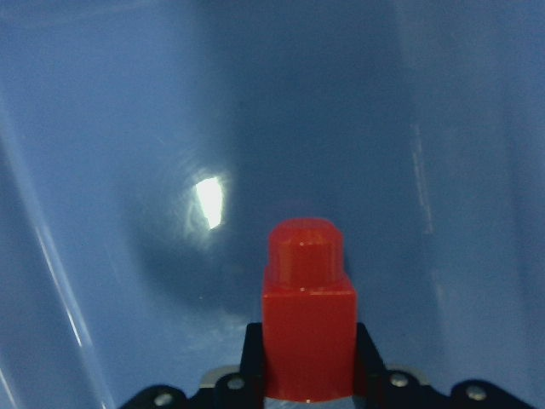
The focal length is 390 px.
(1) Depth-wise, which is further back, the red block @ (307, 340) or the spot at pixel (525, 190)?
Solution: The spot at pixel (525, 190) lies farther out.
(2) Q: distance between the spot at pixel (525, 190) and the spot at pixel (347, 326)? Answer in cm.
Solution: That's roughly 9.7cm.
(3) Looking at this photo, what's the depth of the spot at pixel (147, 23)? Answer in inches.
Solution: About 5.5in from the camera.
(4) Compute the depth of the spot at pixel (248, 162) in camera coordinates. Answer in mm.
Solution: I'd estimate 153mm.
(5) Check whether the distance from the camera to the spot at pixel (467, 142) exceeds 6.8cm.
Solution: yes
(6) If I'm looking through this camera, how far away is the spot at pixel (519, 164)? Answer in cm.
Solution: Maybe 15.9cm.
